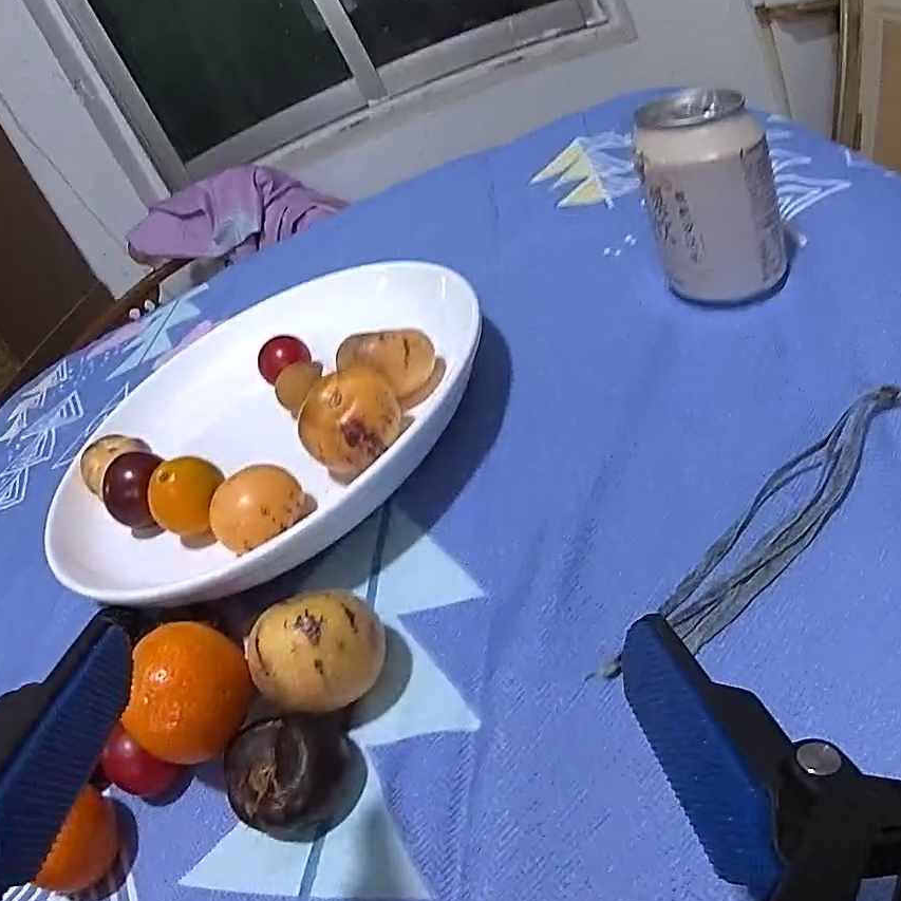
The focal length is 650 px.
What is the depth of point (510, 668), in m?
0.186
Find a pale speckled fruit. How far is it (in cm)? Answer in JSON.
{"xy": [316, 650], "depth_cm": 17.9}
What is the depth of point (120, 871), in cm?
18.1
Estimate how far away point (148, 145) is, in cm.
142.2
